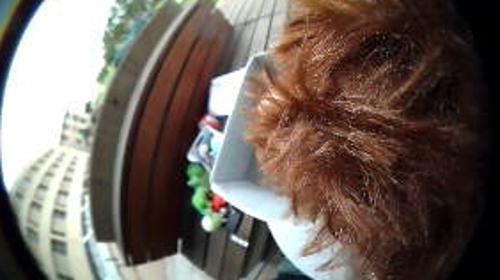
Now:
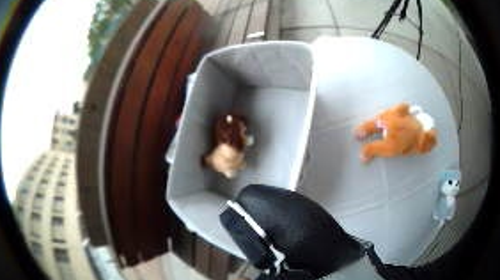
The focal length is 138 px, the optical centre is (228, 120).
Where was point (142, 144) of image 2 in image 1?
[164, 142]
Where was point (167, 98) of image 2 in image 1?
[191, 99]
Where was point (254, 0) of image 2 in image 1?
[273, 13]
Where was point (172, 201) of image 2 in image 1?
[216, 185]
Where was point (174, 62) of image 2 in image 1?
[199, 66]
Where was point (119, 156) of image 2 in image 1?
[140, 152]
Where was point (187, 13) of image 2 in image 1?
[210, 20]
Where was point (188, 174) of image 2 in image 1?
[232, 161]
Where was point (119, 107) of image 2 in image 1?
[145, 104]
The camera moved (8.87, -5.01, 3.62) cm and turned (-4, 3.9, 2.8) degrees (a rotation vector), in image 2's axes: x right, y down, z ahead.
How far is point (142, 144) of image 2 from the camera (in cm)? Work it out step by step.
In image 1: (164, 142)
Lens distortion: too large to triangulate
Depth by eye ~ 85.0 cm
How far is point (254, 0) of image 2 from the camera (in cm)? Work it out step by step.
In image 1: (273, 13)
Lens distortion: too large to triangulate
Depth by eye ~ 105.5 cm
